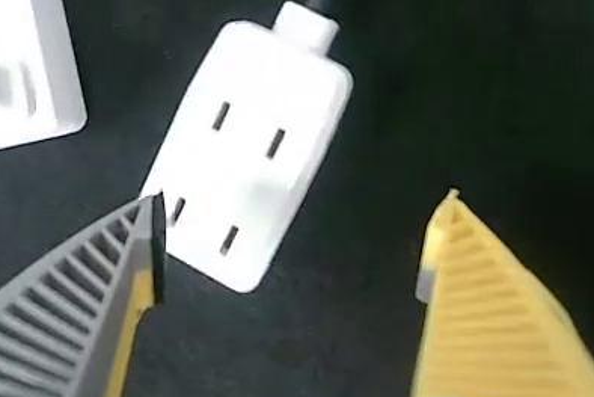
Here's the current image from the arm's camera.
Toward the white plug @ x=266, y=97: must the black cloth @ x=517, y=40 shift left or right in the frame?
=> left
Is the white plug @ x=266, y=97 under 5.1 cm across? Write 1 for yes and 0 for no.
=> 1
